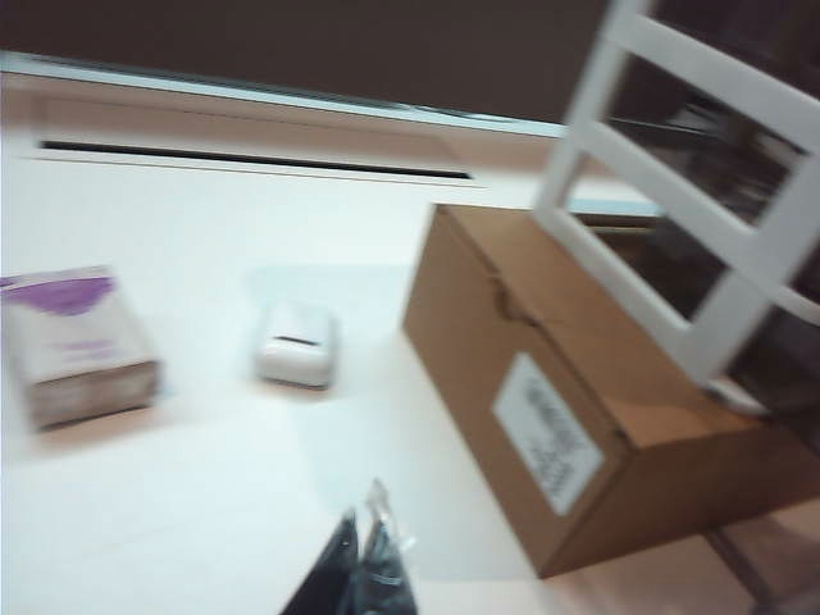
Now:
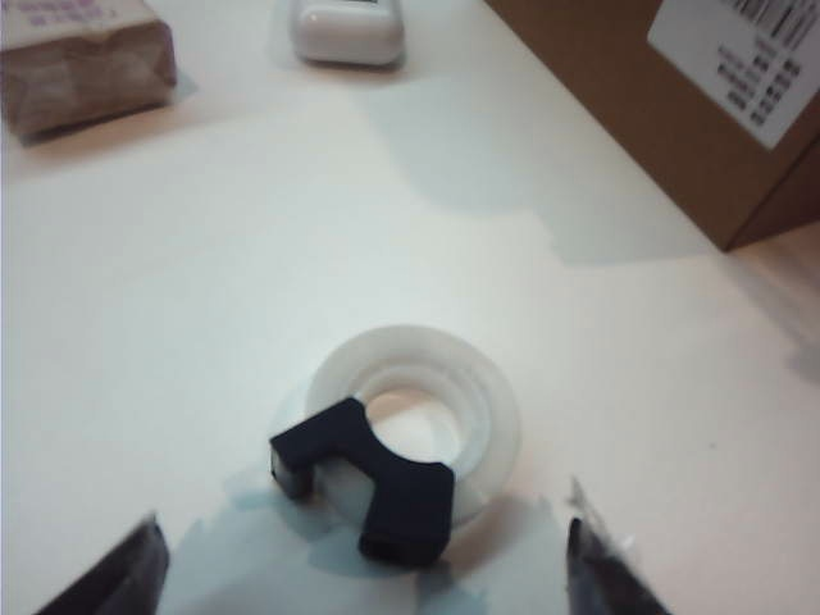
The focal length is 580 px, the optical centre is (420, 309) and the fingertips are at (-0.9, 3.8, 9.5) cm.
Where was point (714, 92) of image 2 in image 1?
[531, 463]
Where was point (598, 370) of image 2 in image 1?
out of view
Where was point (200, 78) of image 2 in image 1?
[179, 384]
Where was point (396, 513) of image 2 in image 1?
out of view
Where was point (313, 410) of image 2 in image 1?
out of view
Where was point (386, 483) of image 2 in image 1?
out of view
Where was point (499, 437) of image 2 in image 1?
out of view
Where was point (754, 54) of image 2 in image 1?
[551, 450]
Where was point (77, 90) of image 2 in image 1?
[86, 401]
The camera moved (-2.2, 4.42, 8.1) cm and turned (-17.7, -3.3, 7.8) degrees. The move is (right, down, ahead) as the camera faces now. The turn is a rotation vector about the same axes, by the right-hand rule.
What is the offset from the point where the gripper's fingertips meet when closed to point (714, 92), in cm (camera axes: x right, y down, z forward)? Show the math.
Same point in image 1: (531, 463)
Lens distortion: small
With the camera's turn undone = (531, 463) rotated by (17.7, 3.3, -7.8) degrees = (570, 263)
Parallax in y = 263 - 92 = 171 px
Pixels from centre = 263 - 309 = -46 px
Depth = (focal length * move down - pixels from centre * move ahead) / parallax = (580 * 4.42 - (-46) * 8.1) / 171 = (2563.6 - (-372.6)) / 171 = 2936.2 / 171 = 17.2 cm
Right of the camera = (x - centre x) * depth / focal length = (714 - 420) * 17.2 / 580 = 8.7 cm
Down from the camera = (y - centre y) * depth / focal length = (92 - 309) * 17.2 / 580 = -6.4 cm
Offset = (right, down, depth) - fingertips = (8.7, -6.4, 17.2) - (-0.9, 3.8, 9.5) = (9.6, -10.2, 7.7) cm
Between the fingers? no
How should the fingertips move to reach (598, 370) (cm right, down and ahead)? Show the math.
Same point in image 1: out of view, so can't triangulate
Estimated depth: about 15.6 cm
Right of the camera = (x - centre x) * depth / focal length = (598 - 420) * 15.6 / 580 = 4.8 cm
Down from the camera = (y - centre y) * depth / focal length = (370 - 309) * 15.6 / 580 = 1.6 cm
Offset = (right, down, depth) - fingertips = (4.8, 1.6, 15.6) - (-0.9, 3.8, 9.5) = (5.7, -2.2, 6.1) cm
Between the fingers? no
